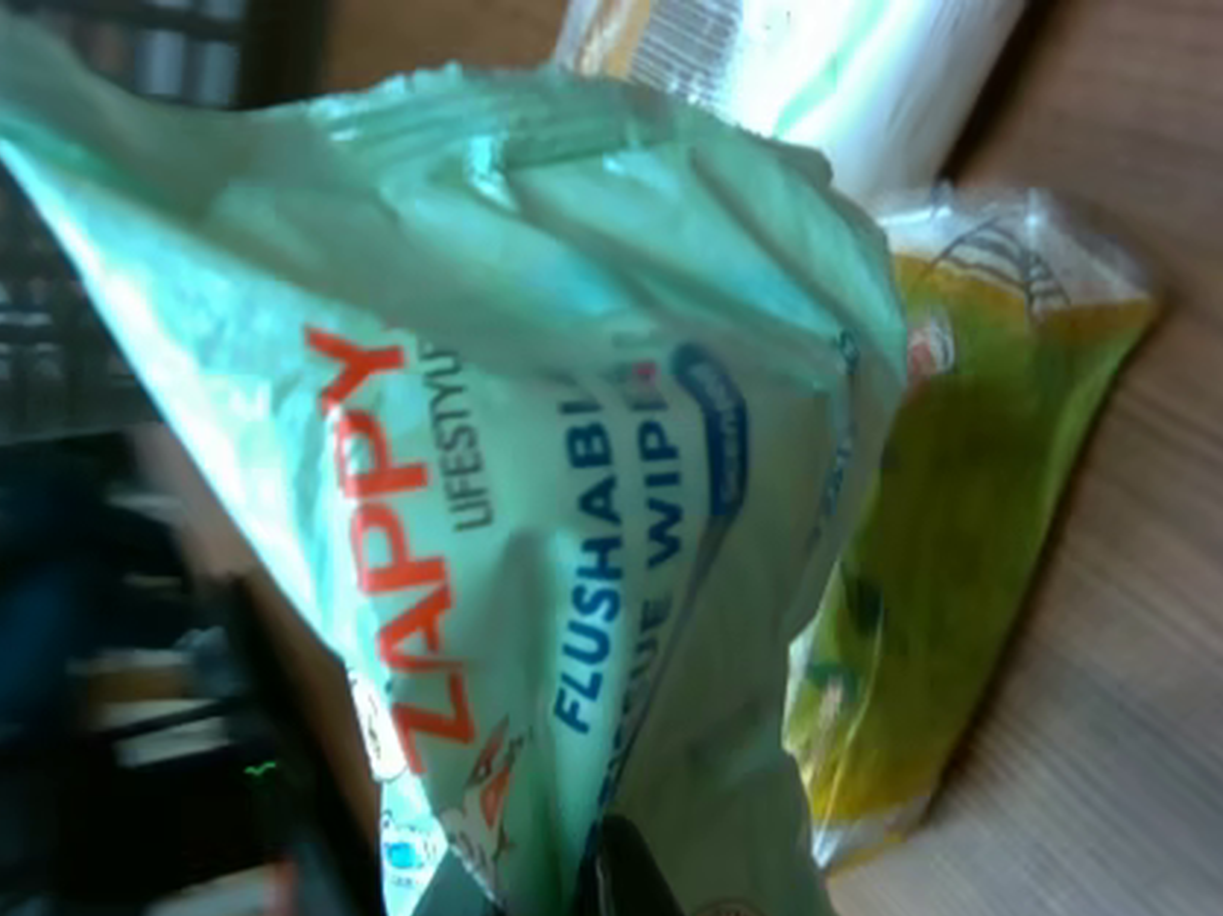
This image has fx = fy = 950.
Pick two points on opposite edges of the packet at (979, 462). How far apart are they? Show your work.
Physical size ≈ 12.8 cm
Edges: (911, 827), (1031, 192)
Size in pixels = √((1031 − 911)² + (827 − 192)²) = 646 px
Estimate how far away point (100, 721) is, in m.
0.42
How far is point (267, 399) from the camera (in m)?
0.08
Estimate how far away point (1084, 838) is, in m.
0.18
